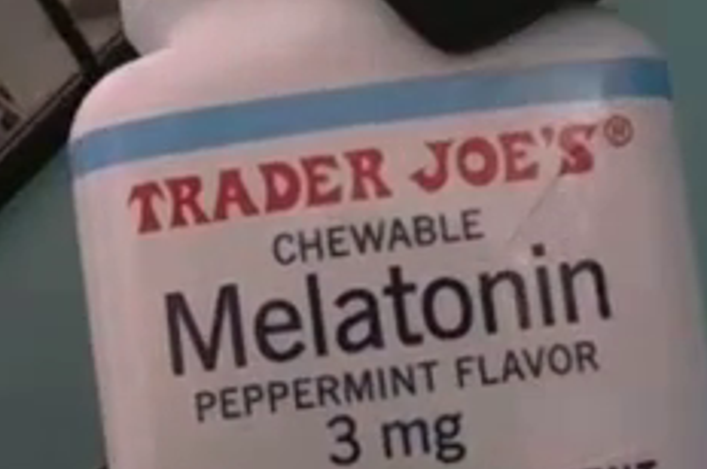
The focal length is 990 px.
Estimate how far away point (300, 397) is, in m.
0.071
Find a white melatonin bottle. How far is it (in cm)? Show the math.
Location: (403, 455)
Opposite edges: (92, 338), (696, 257)
Apparent size = sqrt((696 - 92)**2 + (338 - 257)**2) = 609 px
Real size ~ 4.7 cm
Depth = focal length * real size / apparent size = 990 * 4.7 / 609 = 7.6 cm
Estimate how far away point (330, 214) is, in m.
0.072
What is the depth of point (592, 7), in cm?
7.9
